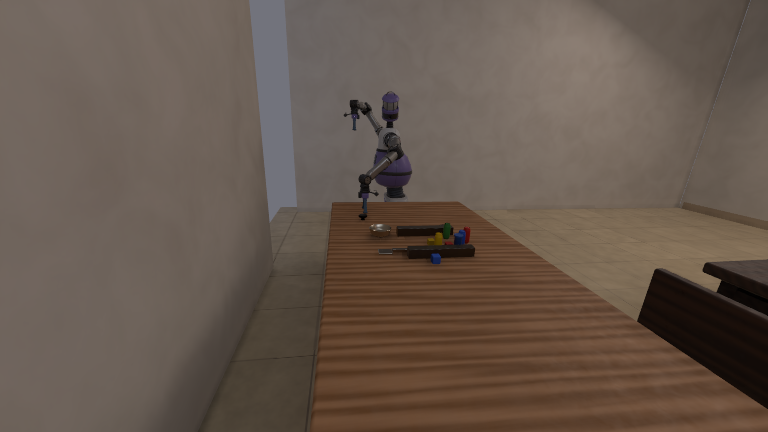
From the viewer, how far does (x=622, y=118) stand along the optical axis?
4.845 metres

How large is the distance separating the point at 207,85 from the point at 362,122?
2960 millimetres

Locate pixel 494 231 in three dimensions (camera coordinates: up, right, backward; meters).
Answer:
(-0.098, 0.701, -1.859)

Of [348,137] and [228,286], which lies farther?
[348,137]

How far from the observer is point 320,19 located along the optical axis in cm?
382.5

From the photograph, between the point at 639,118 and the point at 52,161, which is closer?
the point at 52,161

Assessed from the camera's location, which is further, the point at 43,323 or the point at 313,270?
the point at 313,270

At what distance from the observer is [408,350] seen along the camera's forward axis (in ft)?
2.821

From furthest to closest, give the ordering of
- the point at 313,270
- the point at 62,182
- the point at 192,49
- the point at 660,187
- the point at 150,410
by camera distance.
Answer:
the point at 660,187, the point at 313,270, the point at 192,49, the point at 150,410, the point at 62,182

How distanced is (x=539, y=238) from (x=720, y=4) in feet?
15.761

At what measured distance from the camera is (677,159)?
206.05 inches

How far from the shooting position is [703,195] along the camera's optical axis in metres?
5.155

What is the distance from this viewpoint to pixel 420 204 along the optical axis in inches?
95.68

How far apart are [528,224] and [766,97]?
405.8 centimetres

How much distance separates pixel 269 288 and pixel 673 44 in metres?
6.748

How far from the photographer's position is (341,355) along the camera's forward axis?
833 millimetres

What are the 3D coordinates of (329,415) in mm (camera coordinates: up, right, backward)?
(-451, -123, -662)

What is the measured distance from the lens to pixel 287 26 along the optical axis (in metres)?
3.797

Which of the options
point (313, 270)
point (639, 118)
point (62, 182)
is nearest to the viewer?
point (62, 182)

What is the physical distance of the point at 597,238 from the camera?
12.592 feet

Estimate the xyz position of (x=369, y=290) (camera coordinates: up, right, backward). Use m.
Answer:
(-0.295, -0.057, -1.161)

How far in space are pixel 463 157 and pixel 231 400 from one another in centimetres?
421.2

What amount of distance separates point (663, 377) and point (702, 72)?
660.8 centimetres
